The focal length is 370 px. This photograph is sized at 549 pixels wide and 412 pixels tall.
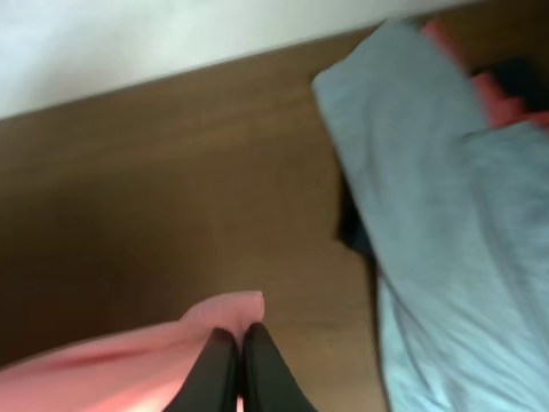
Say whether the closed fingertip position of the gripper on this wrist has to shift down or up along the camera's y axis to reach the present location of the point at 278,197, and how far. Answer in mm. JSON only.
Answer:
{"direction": "up", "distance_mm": 46}

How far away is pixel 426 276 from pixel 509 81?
0.297 meters

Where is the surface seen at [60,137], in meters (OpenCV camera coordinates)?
(-0.350, -0.111, 0.573)

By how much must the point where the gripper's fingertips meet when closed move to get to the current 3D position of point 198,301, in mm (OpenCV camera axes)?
(-89, 88, 375)

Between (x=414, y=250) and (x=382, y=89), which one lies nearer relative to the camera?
(x=414, y=250)

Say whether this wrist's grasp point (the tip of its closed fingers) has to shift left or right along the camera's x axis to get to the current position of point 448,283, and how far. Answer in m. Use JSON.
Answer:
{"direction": "right", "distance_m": 0.194}

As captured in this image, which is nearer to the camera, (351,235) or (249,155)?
(351,235)

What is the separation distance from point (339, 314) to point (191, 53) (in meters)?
0.430

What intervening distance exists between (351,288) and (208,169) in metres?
0.251

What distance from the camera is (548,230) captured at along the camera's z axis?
0.428 m

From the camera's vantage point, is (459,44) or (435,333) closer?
(435,333)

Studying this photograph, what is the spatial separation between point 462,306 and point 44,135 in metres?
0.641

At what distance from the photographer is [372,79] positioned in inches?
20.78

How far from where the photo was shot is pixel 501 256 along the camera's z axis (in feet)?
1.367

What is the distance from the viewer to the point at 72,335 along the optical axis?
0.468 meters

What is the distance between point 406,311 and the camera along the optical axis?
42.0 cm

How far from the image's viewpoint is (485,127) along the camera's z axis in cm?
47.6

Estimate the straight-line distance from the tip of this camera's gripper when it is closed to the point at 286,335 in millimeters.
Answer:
374

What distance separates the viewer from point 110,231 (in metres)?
0.512

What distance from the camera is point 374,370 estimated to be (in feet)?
1.407

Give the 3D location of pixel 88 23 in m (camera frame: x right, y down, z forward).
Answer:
(-0.248, -0.244, 0.469)

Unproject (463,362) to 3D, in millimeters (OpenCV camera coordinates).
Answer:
(190, 158, 393)

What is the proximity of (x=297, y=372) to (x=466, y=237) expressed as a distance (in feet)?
0.792

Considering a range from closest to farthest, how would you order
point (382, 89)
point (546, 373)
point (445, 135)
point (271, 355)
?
point (271, 355)
point (546, 373)
point (445, 135)
point (382, 89)

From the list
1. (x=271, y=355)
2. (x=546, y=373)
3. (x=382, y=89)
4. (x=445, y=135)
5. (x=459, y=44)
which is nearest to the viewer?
(x=271, y=355)

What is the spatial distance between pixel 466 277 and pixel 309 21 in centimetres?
40.6

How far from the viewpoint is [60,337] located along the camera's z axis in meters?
0.469
